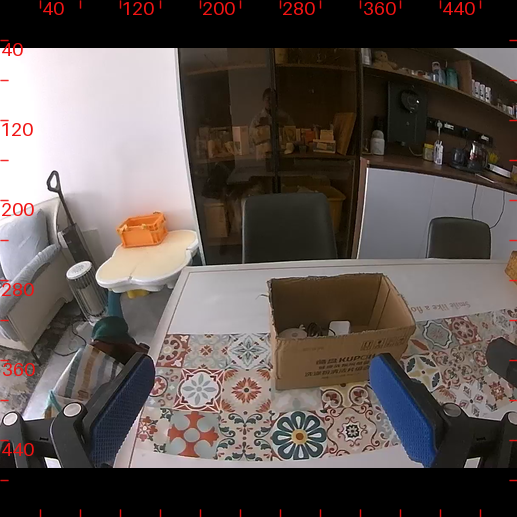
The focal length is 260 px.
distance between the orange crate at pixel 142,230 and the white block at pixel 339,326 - 1.36 metres
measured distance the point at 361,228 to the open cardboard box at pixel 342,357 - 0.97 metres
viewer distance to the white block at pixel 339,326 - 0.51 metres
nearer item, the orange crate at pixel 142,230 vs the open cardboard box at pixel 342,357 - the open cardboard box
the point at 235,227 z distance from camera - 1.50 metres
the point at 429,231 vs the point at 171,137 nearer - the point at 429,231
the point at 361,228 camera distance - 1.22 metres
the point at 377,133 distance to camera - 1.20 metres
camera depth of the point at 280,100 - 1.21 metres
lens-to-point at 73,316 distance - 1.67 metres
